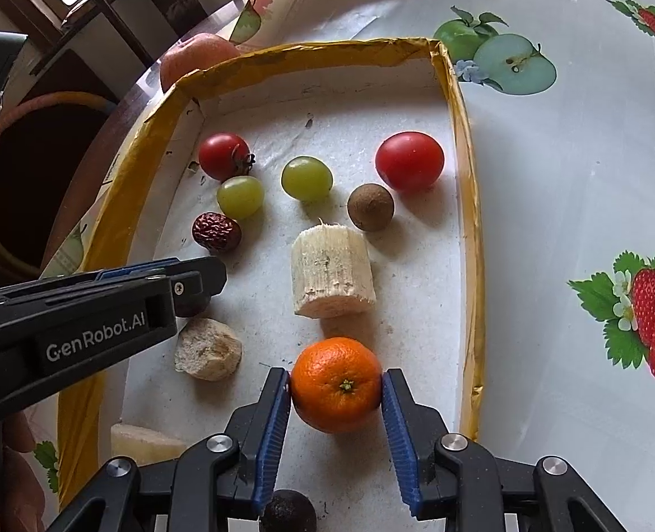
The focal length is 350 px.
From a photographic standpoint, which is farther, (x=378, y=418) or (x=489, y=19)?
(x=489, y=19)

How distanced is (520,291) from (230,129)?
21.1 cm

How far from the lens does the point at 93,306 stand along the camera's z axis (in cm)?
6.4

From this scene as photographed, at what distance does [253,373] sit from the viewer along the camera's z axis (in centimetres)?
15.5

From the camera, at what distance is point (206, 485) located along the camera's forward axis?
5.9 centimetres

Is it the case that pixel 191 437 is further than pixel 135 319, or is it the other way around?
pixel 191 437

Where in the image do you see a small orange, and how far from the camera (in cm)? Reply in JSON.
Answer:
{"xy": [337, 383], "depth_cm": 11.1}

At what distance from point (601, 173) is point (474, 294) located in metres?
0.126

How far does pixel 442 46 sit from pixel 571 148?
9.2cm

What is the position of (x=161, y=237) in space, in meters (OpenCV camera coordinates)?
(-0.109, -0.020, 0.208)

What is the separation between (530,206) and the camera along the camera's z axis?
15.0cm

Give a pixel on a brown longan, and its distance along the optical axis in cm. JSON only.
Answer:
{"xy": [370, 207], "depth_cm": 15.1}

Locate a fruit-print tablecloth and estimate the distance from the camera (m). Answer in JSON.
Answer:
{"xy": [604, 172], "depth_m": 0.142}

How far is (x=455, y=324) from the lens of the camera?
0.136 m

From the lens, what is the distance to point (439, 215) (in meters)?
0.158

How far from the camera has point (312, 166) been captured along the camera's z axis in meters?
0.169

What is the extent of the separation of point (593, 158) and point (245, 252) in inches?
8.13

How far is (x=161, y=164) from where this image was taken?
207 millimetres

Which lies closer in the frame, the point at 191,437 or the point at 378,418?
the point at 378,418

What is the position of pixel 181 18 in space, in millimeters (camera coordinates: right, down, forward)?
(-454, -785, 803)
